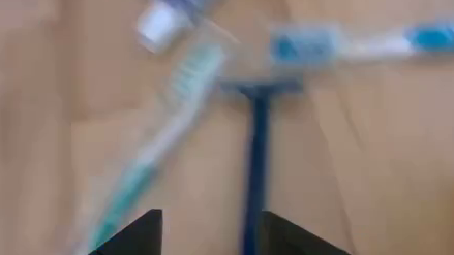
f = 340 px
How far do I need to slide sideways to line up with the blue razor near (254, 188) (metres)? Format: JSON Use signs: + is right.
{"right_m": 0.024}
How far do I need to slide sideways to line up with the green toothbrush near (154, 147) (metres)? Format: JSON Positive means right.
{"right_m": -0.027}
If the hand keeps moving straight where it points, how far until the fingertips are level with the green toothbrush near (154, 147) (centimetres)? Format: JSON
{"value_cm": 7.7}
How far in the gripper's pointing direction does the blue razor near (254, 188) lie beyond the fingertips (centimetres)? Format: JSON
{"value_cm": 5.4}
